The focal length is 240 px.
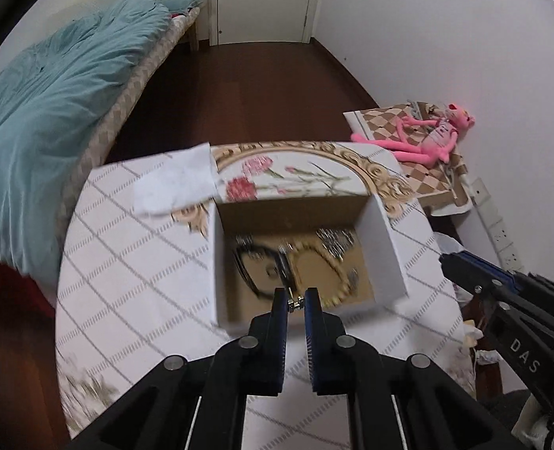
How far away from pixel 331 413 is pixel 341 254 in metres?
0.192

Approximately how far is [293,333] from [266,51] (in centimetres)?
212.5

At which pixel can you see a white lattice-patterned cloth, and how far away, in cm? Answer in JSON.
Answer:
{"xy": [141, 263], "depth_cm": 27.1}

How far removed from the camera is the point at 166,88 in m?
1.292

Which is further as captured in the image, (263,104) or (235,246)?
(263,104)

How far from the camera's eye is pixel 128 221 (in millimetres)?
298

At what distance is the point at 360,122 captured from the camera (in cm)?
82.6

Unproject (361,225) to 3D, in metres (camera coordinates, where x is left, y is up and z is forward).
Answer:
(-0.105, 0.000, 0.289)

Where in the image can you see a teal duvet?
(47, 121)

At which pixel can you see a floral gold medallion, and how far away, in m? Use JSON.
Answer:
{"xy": [292, 168], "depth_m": 0.362}

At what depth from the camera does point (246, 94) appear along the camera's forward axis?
1256 millimetres

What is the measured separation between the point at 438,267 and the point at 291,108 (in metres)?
1.156

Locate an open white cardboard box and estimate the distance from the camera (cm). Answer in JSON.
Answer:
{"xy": [386, 240], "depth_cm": 23.6}

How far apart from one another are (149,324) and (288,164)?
0.294 metres

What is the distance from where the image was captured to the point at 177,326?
0.779ft

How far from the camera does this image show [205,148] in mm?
340

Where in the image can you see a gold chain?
(331, 263)

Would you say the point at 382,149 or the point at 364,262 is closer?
the point at 364,262

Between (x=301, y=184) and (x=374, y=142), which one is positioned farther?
(x=374, y=142)

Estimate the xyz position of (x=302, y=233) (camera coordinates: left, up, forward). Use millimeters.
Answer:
(-32, -10, 302)

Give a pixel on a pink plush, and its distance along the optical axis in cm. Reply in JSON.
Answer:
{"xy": [427, 136], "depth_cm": 71.5}

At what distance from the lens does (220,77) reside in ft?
4.480

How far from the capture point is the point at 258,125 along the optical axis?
110.8 cm
